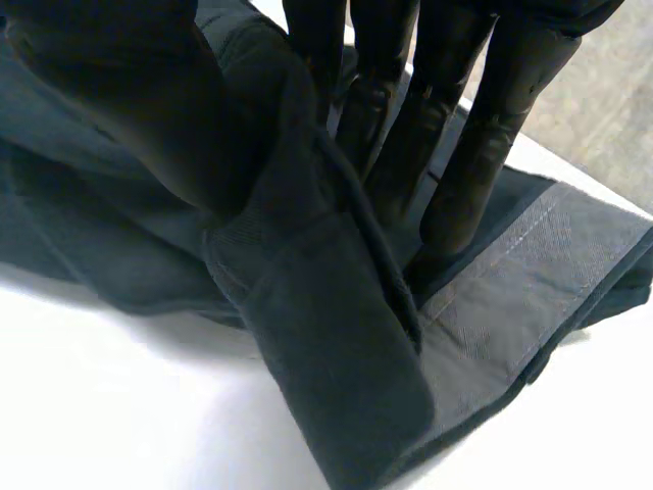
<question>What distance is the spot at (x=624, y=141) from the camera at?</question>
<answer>53.3 centimetres.</answer>
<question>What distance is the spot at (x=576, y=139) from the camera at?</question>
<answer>57.4 centimetres.</answer>
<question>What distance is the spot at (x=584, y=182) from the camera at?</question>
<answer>55.1 centimetres.</answer>
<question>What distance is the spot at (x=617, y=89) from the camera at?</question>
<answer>52.7 centimetres.</answer>
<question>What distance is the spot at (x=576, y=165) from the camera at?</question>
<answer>58.0 centimetres.</answer>
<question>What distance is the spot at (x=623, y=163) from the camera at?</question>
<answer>53.9 centimetres.</answer>
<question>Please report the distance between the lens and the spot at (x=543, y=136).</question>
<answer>60.6 centimetres.</answer>
